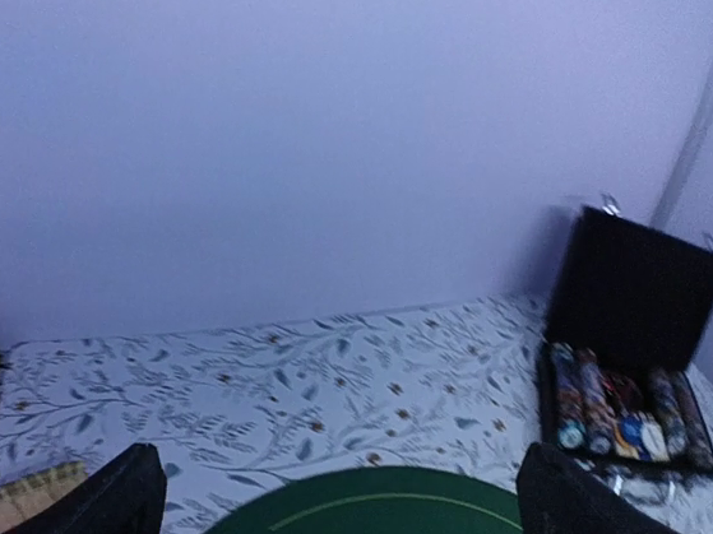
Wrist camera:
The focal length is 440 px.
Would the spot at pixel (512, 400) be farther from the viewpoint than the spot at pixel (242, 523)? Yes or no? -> Yes
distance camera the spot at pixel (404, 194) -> 21.2 inches
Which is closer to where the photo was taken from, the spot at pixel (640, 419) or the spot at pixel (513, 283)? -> The spot at pixel (640, 419)
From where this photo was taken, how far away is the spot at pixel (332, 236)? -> 21.2 inches
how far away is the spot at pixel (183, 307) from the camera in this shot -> 20.7 inches
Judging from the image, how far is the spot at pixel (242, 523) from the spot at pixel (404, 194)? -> 16.4 inches
